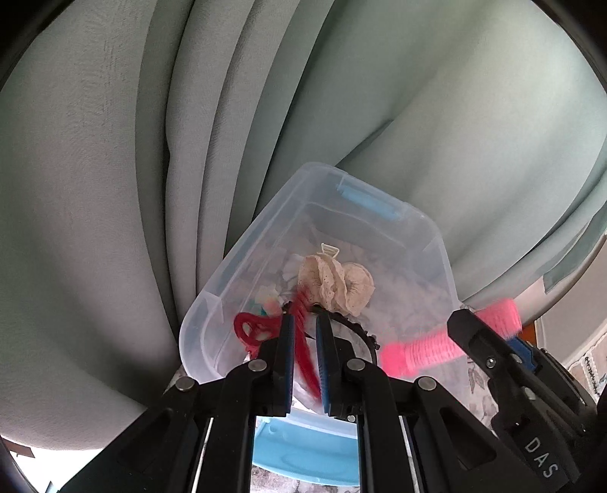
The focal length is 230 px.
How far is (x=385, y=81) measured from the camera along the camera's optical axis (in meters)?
0.249

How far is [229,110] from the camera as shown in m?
0.146

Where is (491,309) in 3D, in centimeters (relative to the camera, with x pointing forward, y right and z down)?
(8.9, 9.7, 2.5)

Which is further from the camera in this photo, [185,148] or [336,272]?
[336,272]

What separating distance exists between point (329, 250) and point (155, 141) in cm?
29.0

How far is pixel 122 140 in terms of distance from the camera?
0.254ft

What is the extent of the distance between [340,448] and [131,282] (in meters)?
0.187

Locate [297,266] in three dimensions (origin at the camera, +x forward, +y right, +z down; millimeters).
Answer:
(373, -8, 9)

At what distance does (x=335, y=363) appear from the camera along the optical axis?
77mm

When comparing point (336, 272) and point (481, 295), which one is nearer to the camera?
point (336, 272)

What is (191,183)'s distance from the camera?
167 millimetres

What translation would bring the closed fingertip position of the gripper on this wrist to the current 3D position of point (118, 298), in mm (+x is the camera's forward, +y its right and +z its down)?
(2, -136, -6)

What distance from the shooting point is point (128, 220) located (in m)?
0.111

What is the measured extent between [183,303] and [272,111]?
28.2 cm

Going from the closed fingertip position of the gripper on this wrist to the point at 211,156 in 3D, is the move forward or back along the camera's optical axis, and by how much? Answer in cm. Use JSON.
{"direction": "forward", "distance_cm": 3.9}

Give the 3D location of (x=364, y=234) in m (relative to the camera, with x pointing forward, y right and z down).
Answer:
(0.357, 0.098, -0.041)

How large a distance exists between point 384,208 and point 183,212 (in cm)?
26.2

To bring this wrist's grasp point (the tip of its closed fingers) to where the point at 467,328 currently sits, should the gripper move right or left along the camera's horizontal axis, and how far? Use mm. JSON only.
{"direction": "right", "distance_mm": 78}

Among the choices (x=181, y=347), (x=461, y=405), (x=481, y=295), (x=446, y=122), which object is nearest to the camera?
(x=461, y=405)

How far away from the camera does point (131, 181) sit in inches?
3.95

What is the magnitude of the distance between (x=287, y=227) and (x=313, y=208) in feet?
0.259

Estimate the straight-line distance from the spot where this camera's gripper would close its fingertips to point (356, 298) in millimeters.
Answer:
228

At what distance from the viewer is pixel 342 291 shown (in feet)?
1.018

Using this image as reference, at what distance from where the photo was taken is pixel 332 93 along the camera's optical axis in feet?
0.916

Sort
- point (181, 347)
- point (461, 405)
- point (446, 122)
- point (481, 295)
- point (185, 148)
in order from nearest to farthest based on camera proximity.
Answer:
point (461, 405), point (181, 347), point (185, 148), point (446, 122), point (481, 295)

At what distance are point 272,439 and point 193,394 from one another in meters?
0.085

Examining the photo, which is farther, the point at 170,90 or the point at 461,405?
the point at 170,90
